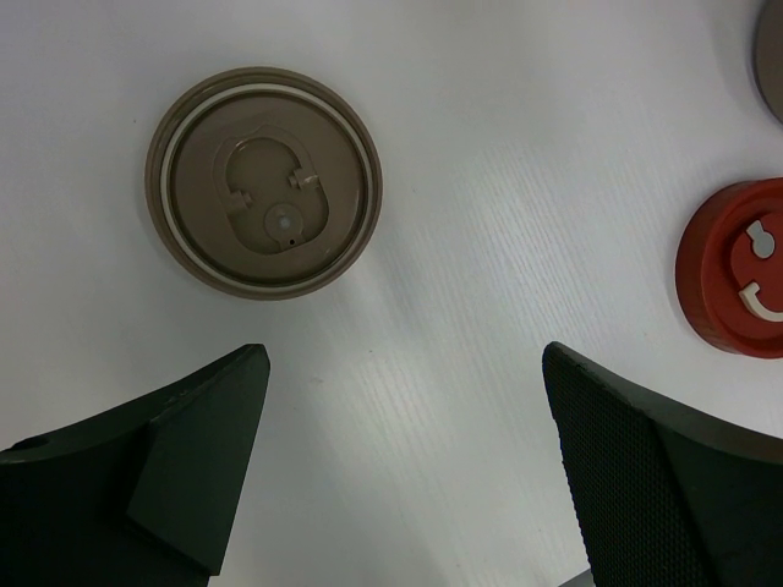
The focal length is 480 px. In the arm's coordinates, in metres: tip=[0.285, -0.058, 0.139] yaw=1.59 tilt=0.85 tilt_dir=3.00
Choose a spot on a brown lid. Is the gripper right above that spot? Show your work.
Brown lid: at (264, 165)
Spot straight below the gripper: (366, 320)
Error right in the image: about -0.053 m
Error up in the image: about 0.084 m
Image right, in the arm's axes = (cos(yaw), sin(yaw)) = (cos(1.59), sin(1.59)) = (-0.019, 1.000)
Image up, in the arm's axes = (-sin(yaw), cos(yaw)) = (-1.000, -0.019)
Move = error right * image right + error up * image up = -0.053 * (-0.019, 1.000) + 0.084 * (-1.000, -0.019) = (-0.083, -0.055) m
Goal = tip + move = (0.285, -0.058) + (-0.083, -0.055) = (0.202, -0.113) m
Length of the move = sqrt((-0.083)^2 + (-0.055)^2) = 0.100 m
Lined up (within 0.02 m)? 0.100 >= 0.02, so no
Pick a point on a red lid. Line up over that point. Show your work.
Red lid: at (729, 256)
Spot straight below the gripper: (366, 320)
Error right in the image: about 0.223 m
Error up in the image: about 0.036 m
Image right, in the arm's axes = (cos(yaw), sin(yaw)) = (cos(1.59), sin(1.59)) = (-0.019, 1.000)
Image up, in the arm's axes = (-sin(yaw), cos(yaw)) = (-1.000, -0.019)
Move = error right * image right + error up * image up = 0.223 * (-0.019, 1.000) + 0.036 * (-1.000, -0.019) = (-0.040, 0.222) m
Goal = tip + move = (0.285, -0.058) + (-0.040, 0.222) = (0.245, 0.164) m
Length of the move = sqrt((-0.040)^2 + 0.222^2) = 0.226 m
Lined up before moving (within 0.02 m)? 0.226 >= 0.02, so no
